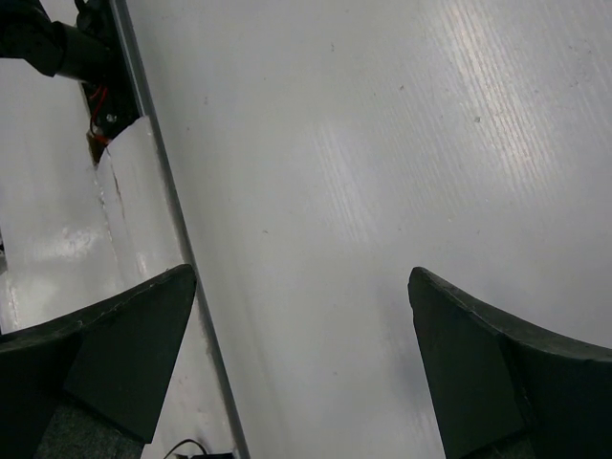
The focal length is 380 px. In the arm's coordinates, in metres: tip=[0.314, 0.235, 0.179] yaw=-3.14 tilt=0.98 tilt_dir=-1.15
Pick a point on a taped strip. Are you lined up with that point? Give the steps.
Taped strip: at (134, 210)
Where the gripper would land if lowered vertically: (415, 250)
Offset right in the image ~ -0.362 m
Offset up in the image ~ 0.035 m
Image right, in the arm's axes = (cos(yaw), sin(yaw)) = (cos(-3.14), sin(-3.14)) = (-1.000, -0.002)
Image up, in the arm's axes = (-sin(yaw), cos(yaw)) = (0.002, -1.000)
Move = offset right * image right + offset up * image up = -0.362 * (-1.000, -0.002) + 0.035 * (0.002, -1.000) = (0.362, -0.034) m
Goal = tip + move = (0.314, 0.235) + (0.362, -0.034) = (0.676, 0.201) m
Length of the move = sqrt(0.362**2 + (-0.034)**2) = 0.364 m
Lined up (within 0.02 m)? 0.364 >= 0.02, so no
